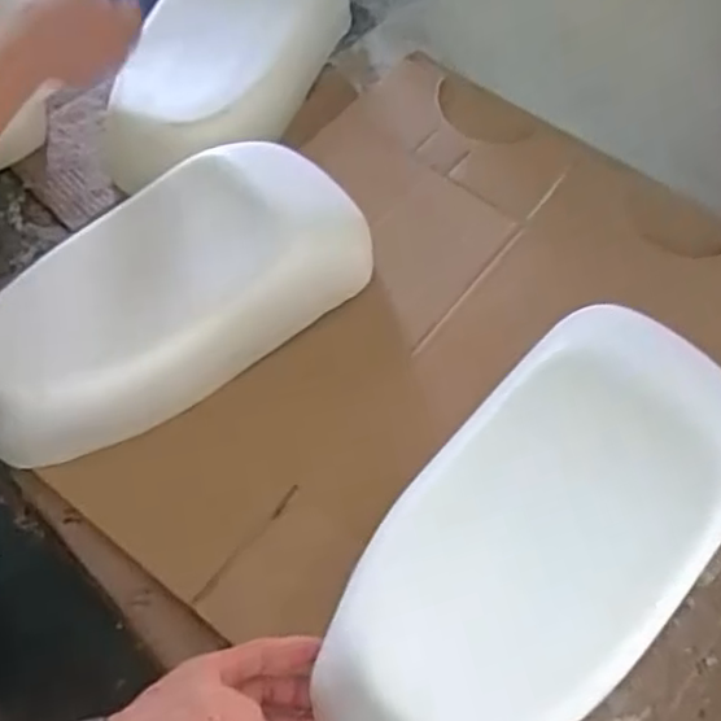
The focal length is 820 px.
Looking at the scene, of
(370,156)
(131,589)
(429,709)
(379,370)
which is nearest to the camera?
(429,709)

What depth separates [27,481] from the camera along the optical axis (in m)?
0.696

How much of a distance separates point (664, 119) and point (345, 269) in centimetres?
43.3

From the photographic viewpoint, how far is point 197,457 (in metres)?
0.698

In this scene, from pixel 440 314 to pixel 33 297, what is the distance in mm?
359

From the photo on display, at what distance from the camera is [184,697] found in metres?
0.469

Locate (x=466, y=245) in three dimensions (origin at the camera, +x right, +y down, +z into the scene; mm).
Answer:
(107, -116, 818)

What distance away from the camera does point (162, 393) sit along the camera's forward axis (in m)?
0.687

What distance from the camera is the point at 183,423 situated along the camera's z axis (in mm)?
708

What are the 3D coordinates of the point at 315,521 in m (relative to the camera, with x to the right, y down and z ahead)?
(-0.036, 0.130, 0.676)

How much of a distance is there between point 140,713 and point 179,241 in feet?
1.235

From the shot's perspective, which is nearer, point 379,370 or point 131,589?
point 131,589

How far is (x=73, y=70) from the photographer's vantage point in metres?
0.637

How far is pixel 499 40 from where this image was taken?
995mm

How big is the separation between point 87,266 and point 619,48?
0.637 meters

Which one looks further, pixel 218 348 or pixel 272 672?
pixel 218 348

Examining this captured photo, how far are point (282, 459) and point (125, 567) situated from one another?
14.7cm

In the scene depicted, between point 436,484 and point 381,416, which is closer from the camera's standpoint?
point 436,484

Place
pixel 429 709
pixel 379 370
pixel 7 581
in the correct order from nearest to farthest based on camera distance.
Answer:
pixel 429 709, pixel 379 370, pixel 7 581

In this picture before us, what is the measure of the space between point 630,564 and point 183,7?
741mm

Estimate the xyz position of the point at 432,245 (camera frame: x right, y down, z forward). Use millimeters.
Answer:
(73, -116, 819)

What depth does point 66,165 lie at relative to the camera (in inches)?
34.69

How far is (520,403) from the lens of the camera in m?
0.554
